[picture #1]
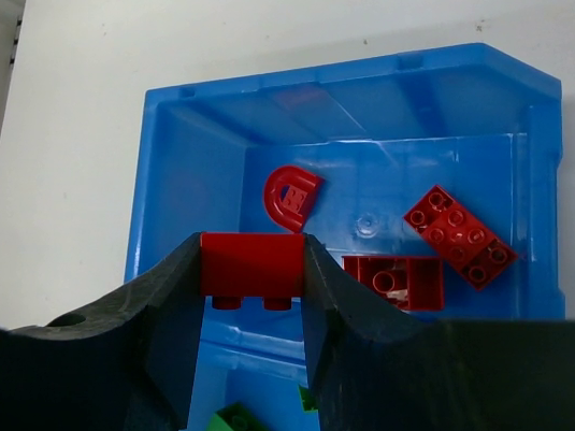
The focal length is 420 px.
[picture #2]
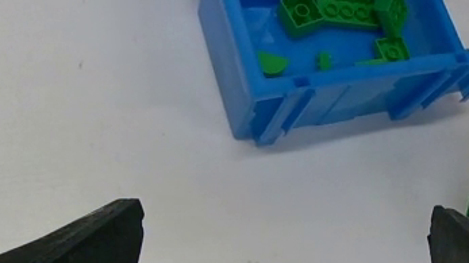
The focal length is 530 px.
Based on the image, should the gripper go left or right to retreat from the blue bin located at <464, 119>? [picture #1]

left

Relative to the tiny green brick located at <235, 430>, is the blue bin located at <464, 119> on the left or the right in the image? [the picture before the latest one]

right

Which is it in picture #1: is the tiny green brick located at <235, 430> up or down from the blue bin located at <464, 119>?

down

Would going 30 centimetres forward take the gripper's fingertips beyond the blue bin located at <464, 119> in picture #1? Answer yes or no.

yes

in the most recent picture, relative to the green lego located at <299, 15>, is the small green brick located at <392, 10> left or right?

right

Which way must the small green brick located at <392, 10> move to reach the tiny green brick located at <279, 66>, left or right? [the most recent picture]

left

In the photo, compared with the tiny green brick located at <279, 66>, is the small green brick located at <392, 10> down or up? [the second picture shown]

up

